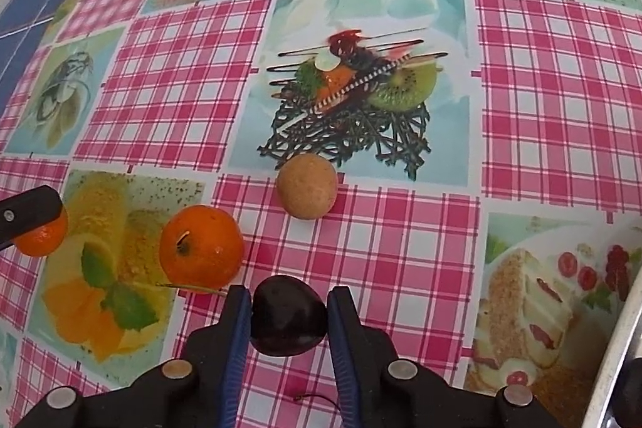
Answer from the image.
In reality, the brown round fruit @ column 306, row 181 is 2.4 cm wide.
From where the picture was taken, the brown round fruit @ column 306, row 181 is about 15.2 cm away.
